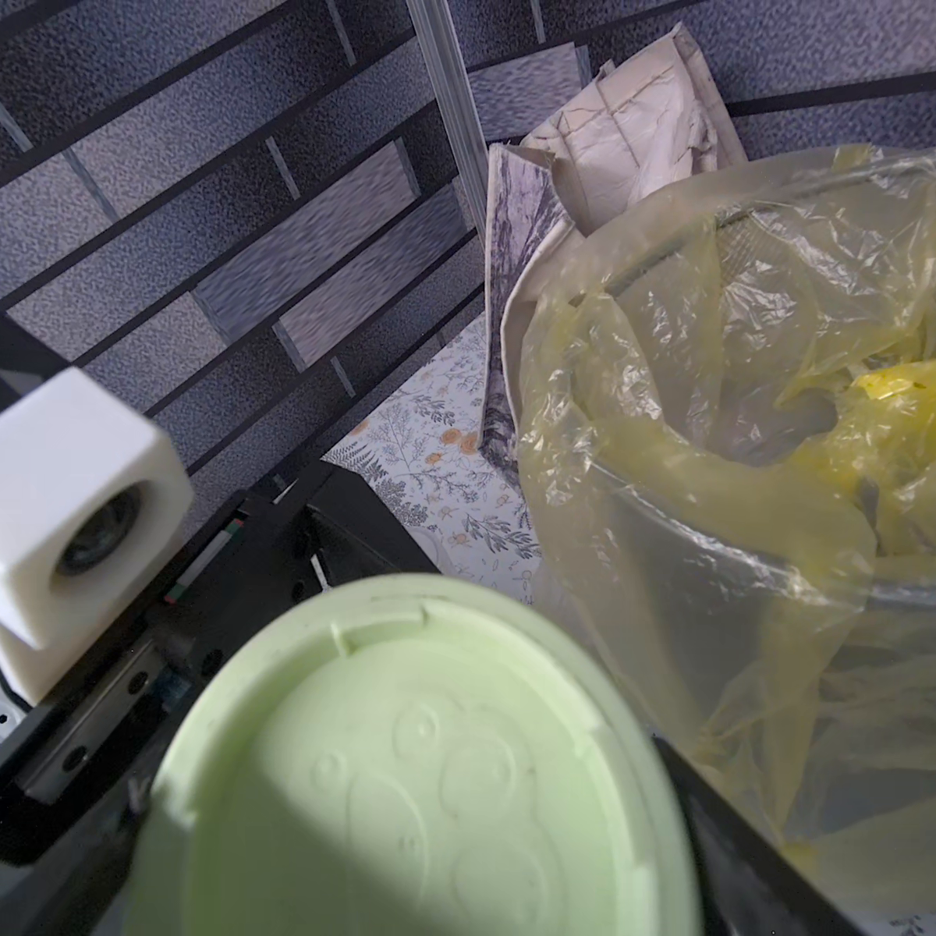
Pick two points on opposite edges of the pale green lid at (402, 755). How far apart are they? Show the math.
True span ≈ 7.5 cm
Opposite edges: (166, 755), (655, 755)
Span in pixels = 655 - 166 = 489 px
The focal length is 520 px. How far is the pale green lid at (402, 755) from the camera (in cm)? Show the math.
Distance = focal length * true span / span in pixels = 520 * 7.5 / 489 = 8.0 cm
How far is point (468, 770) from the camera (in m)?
0.08
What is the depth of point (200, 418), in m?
0.71
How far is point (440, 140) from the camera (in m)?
0.79
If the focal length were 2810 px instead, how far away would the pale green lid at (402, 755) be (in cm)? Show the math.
Distance = focal length * true span / span in pixels = 2810 * 7.5 / 489 = 43.1 cm
